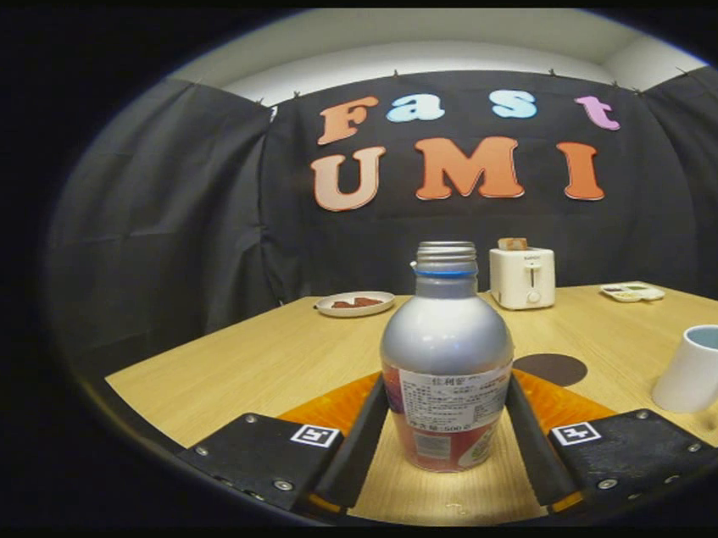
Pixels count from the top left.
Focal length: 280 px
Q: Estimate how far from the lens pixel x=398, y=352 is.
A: About 114mm from the camera.
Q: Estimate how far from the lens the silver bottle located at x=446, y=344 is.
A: About 103mm from the camera.
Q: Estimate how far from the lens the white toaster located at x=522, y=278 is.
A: About 553mm from the camera.
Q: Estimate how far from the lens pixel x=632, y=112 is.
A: About 550mm from the camera.
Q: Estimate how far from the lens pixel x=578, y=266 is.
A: About 805mm from the camera.
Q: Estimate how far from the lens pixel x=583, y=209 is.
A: About 766mm from the camera.
